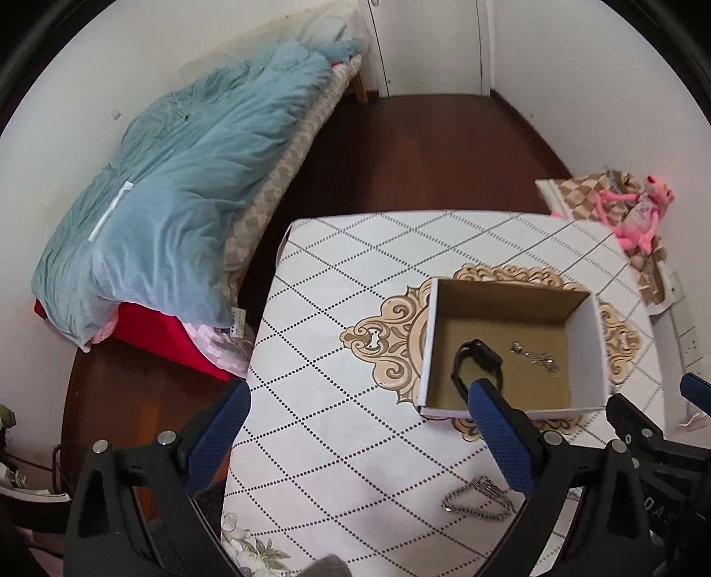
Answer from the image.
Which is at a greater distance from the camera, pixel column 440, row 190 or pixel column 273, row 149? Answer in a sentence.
Looking at pixel column 440, row 190 and pixel column 273, row 149, the one further back is pixel column 440, row 190.
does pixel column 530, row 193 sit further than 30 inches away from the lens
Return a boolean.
true
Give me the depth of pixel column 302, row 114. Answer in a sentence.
Along the camera's viewing axis, pixel column 302, row 114 is 26.6 inches out.
